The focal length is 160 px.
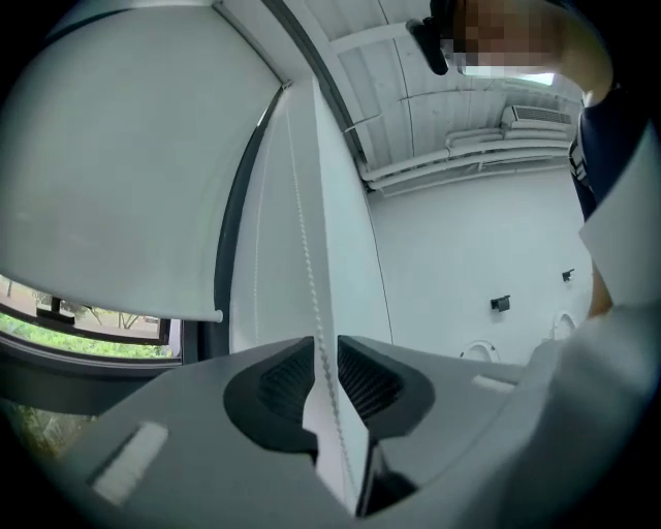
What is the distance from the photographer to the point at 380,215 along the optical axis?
74.37 inches

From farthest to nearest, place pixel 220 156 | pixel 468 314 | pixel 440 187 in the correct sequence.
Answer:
pixel 440 187
pixel 468 314
pixel 220 156

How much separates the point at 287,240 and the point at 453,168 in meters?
2.581

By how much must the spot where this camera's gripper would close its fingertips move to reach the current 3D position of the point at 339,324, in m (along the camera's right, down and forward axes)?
(0.007, 0.030, 0.088)

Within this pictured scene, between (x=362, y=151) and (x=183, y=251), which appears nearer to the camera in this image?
(x=183, y=251)

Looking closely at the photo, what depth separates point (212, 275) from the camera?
0.915ft

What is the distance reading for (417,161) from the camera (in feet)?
4.676

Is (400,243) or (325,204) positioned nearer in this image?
(325,204)

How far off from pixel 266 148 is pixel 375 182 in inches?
64.31

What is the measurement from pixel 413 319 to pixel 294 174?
4.965ft

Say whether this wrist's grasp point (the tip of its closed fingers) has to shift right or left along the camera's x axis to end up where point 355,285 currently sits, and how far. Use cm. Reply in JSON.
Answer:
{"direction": "right", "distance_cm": 5.0}

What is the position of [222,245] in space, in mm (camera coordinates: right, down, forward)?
(-231, -37, 303)

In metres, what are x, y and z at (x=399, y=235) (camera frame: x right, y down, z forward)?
(0.819, -0.317, 1.694)

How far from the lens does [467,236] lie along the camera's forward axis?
1349mm

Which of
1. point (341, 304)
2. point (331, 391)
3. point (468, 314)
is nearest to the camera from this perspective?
point (331, 391)

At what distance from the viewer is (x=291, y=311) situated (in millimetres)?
217

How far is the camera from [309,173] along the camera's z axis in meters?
0.281

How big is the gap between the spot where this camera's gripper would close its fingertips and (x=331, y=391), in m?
0.116

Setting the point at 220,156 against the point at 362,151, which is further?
the point at 362,151

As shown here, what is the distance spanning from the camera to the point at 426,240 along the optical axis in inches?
60.70

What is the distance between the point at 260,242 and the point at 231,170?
0.270 m

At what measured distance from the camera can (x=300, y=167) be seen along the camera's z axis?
0.986 feet

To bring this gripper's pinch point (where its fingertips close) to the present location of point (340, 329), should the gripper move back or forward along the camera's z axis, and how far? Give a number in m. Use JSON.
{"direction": "forward", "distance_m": 0.089}

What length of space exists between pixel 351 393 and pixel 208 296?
30.6 cm

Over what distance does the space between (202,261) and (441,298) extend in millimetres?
1692

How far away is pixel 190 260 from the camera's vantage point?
24.4 cm

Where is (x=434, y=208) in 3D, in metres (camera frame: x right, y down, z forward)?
(1.289, -0.661, 1.626)
